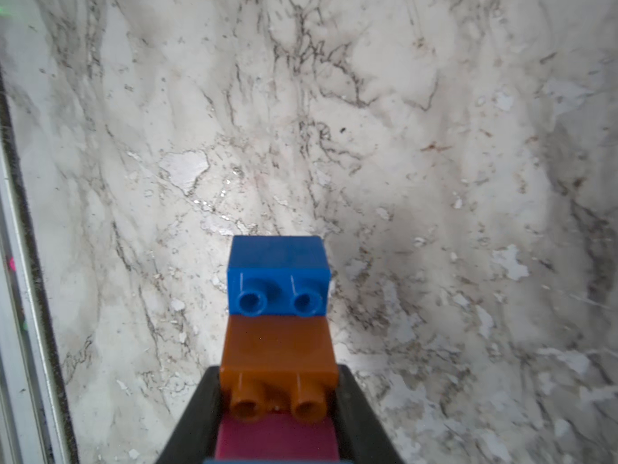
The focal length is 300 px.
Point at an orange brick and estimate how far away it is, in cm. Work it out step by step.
Pixel: (277, 366)
Edge pixels: (220, 367), (337, 369)
Apparent span = √((337 − 220)² + (369 − 367)²) = 117 px
Physical span ≈ 2.9 cm
Depth = focal length × physical span / apparent span = 300 × 2.9 / 117 = 7.4 cm
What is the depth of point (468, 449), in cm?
14.5
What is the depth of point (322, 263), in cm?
9.2
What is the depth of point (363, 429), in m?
0.062
